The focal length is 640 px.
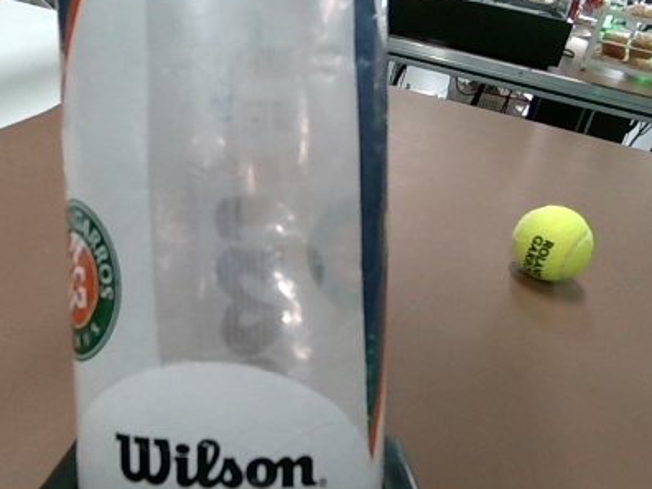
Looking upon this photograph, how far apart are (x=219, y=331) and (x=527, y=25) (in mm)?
1854

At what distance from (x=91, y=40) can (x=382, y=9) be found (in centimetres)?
5.1

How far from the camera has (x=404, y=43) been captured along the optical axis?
1773mm

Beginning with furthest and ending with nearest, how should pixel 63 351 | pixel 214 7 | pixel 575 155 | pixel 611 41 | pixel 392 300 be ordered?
pixel 611 41
pixel 575 155
pixel 392 300
pixel 63 351
pixel 214 7

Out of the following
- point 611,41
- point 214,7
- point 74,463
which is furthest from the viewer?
point 611,41

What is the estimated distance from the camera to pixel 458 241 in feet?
2.095

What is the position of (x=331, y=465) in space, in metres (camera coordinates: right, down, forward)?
(0.001, 0.038, 0.109)

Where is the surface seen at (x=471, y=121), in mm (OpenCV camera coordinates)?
(239, -204, 1075)

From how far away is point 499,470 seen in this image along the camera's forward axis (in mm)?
371

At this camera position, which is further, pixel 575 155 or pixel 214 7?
pixel 575 155

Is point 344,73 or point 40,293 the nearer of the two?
point 344,73

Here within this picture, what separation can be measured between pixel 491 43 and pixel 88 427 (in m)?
1.868

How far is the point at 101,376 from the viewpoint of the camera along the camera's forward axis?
0.353 ft

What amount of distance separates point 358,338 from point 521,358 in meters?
0.398

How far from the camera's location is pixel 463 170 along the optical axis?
32.88 inches

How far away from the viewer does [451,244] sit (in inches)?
24.69

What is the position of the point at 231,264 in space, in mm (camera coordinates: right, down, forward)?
(-15, 3, 102)

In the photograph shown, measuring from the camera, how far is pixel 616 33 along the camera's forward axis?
6.343ft

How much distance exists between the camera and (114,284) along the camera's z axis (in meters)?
0.105

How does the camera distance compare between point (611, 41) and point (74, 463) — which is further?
point (611, 41)

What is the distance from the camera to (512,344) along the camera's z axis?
19.38 inches

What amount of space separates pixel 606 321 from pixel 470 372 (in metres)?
0.175

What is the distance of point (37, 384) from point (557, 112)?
1.814 metres
